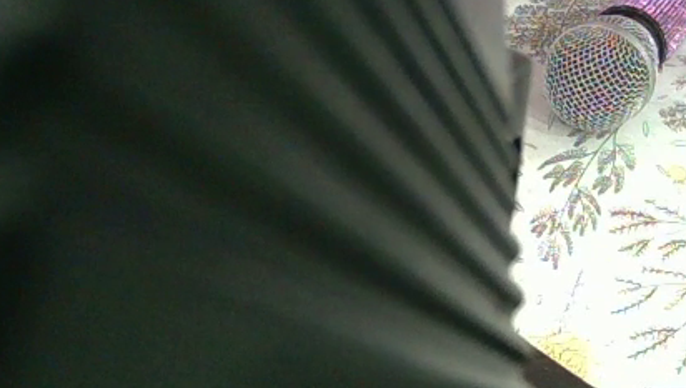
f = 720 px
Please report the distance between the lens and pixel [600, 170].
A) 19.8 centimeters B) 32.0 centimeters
B) 32.0 centimeters
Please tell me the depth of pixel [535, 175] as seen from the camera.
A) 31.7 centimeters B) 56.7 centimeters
A) 31.7 centimeters
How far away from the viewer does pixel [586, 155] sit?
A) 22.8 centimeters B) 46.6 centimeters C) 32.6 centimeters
C) 32.6 centimeters
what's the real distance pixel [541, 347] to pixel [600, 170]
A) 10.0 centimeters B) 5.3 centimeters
A) 10.0 centimeters
